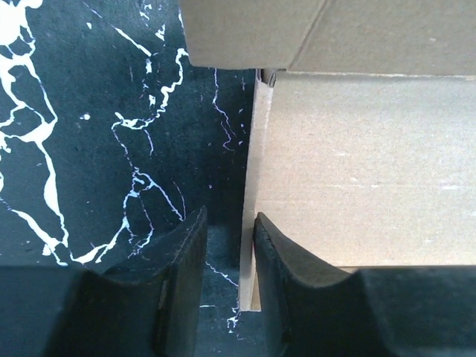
Sighting down the gripper, is the box near (x=372, y=163) within 4 cm of that line?
No
